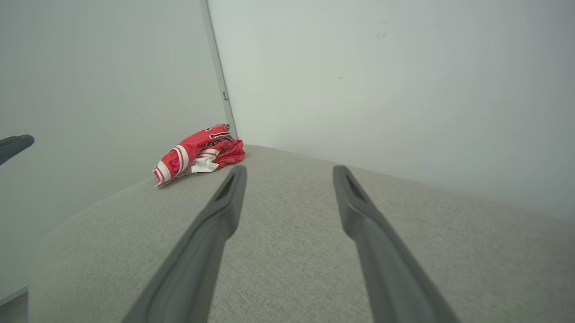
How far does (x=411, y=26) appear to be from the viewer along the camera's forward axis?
44.7 cm

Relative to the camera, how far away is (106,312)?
220mm

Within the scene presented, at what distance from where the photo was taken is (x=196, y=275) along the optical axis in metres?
0.060

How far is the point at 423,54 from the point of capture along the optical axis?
0.450 metres

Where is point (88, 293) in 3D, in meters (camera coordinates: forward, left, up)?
(0.244, 0.233, -0.159)

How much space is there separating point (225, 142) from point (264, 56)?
39.5 centimetres

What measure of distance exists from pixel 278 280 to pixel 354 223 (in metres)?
0.181

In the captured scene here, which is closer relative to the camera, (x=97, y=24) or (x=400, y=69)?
(x=400, y=69)

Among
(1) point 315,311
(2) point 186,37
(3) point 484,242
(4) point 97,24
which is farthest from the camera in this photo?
(2) point 186,37

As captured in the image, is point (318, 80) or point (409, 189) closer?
point (409, 189)

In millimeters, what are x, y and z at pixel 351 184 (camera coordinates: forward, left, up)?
(92, -27, -10)

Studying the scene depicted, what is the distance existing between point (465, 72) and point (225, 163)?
530 mm

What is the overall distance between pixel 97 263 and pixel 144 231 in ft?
0.218

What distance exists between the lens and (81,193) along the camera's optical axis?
0.653 metres

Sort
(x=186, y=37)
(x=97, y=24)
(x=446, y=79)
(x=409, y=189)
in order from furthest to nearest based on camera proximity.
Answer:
(x=186, y=37), (x=97, y=24), (x=446, y=79), (x=409, y=189)

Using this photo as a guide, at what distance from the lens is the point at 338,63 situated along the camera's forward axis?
1.903ft

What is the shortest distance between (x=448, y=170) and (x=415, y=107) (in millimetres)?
163

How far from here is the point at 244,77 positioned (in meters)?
0.847

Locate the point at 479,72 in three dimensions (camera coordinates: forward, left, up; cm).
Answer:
(40.0, -37.0, 16.5)

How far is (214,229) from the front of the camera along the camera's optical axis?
74mm

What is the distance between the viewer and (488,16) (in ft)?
1.195

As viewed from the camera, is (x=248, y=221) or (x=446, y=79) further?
(x=446, y=79)

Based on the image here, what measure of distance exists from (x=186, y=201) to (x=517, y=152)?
630 millimetres
